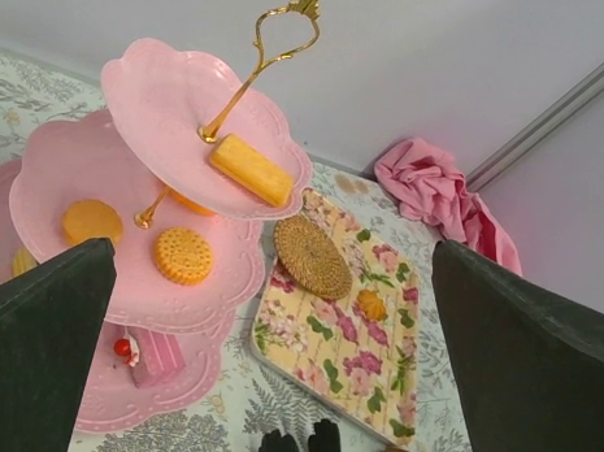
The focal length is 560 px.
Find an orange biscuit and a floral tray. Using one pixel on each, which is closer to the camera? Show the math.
Orange biscuit: at (90, 220), depth ≈ 38.3 cm
Floral tray: at (346, 355), depth ≈ 62.0 cm
Comparison: 38.3 < 62.0
Closer to the camera: orange biscuit
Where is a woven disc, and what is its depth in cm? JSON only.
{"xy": [308, 252], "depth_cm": 67.4}
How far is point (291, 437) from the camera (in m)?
0.50
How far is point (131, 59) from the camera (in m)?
0.36
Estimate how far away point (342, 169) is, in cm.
93.3
